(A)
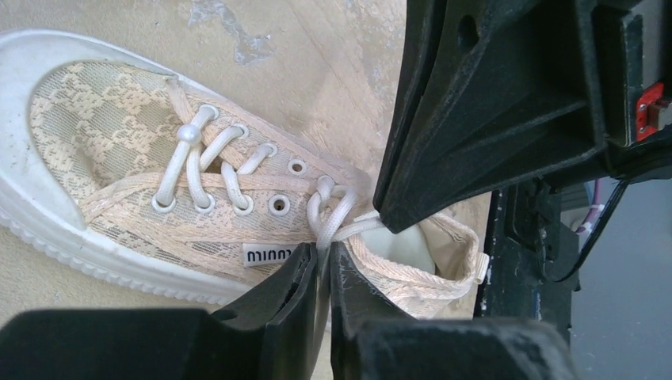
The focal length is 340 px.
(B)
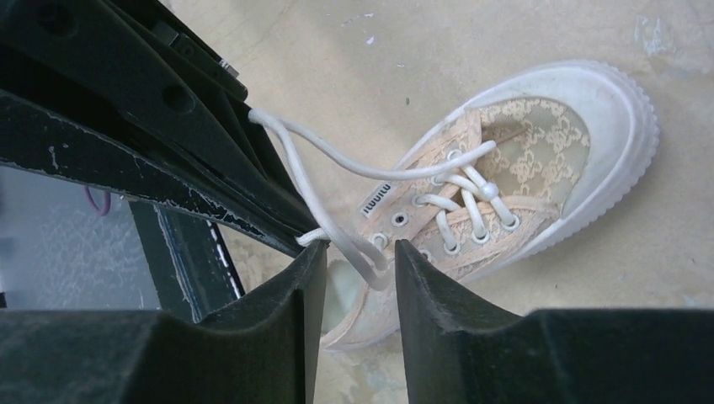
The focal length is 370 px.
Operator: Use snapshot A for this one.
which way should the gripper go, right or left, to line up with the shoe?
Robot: left
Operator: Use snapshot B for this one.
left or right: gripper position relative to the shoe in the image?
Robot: left
